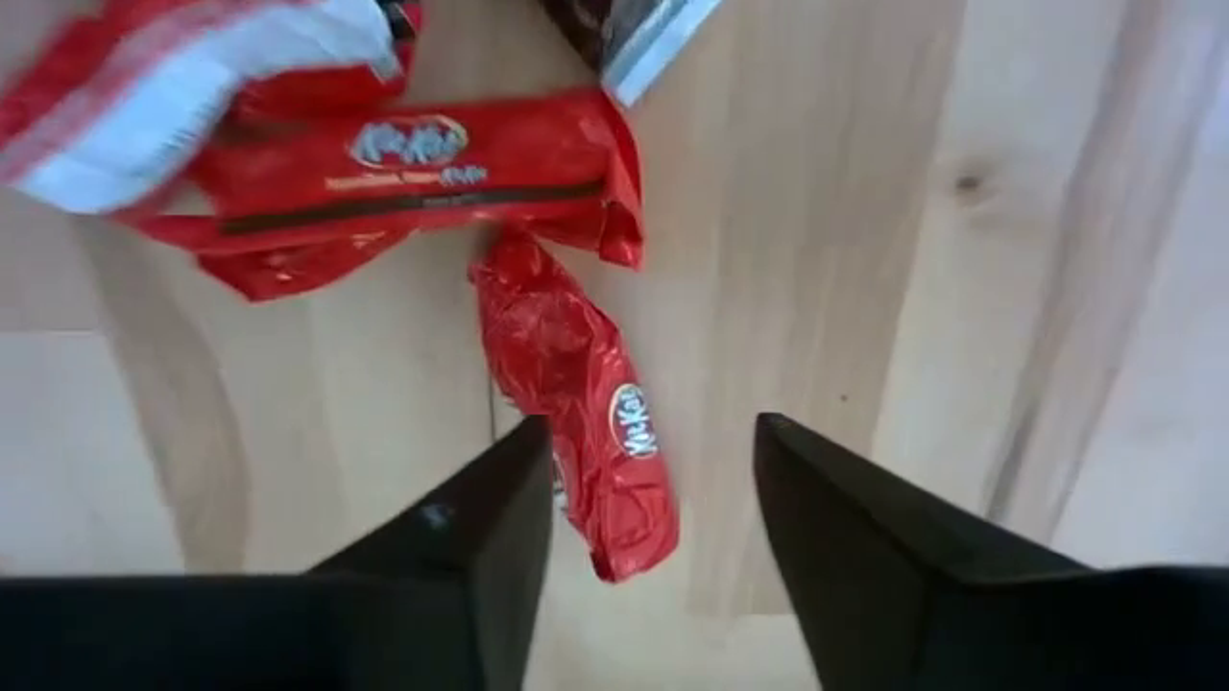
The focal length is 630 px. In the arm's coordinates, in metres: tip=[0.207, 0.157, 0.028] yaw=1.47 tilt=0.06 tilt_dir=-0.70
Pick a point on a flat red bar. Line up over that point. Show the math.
Flat red bar: pixel (415, 164)
Spot straight below the gripper: (664, 357)
Offset right in the image ~ -0.043 m
Offset up in the image ~ 0.047 m
Image right, in the arm's axes = (cos(yaw), sin(yaw)) = (cos(1.47), sin(1.47)) = (0.101, 0.995)
Image up, in the arm's axes = (-sin(yaw), cos(yaw)) = (-0.995, 0.101)
Move = offset right * image right + offset up * image up = -0.043 * (0.101, 0.995) + 0.047 * (-0.995, 0.101) = (-0.051, -0.038) m
Goal = tip + move = (0.207, 0.157) + (-0.051, -0.038) = (0.156, 0.119) m
Distance to move = sqrt((-0.051)**2 + (-0.038)**2) = 0.064 m
Lined up before moving (within 0.02 m)? 0.064 >= 0.02, so no
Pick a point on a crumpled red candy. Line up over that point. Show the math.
Crumpled red candy: pixel (575, 415)
Spot straight below the gripper: (664, 357)
Offset right in the image ~ -0.018 m
Offset up in the image ~ -0.001 m
Image right, in the arm's axes = (cos(yaw), sin(yaw)) = (cos(1.47), sin(1.47)) = (0.101, 0.995)
Image up, in the arm's axes = (-sin(yaw), cos(yaw)) = (-0.995, 0.101)
Move = offset right * image right + offset up * image up = -0.018 * (0.101, 0.995) + (-0.001) * (-0.995, 0.101) = (-0.001, -0.018) m
Goal = tip + move = (0.207, 0.157) + (-0.001, -0.018) = (0.206, 0.139) m
Distance to move = sqrt((-0.001)**2 + (-0.018)**2) = 0.018 m
Lined up before moving (within 0.02 m)? 0.018 < 0.02, so yes
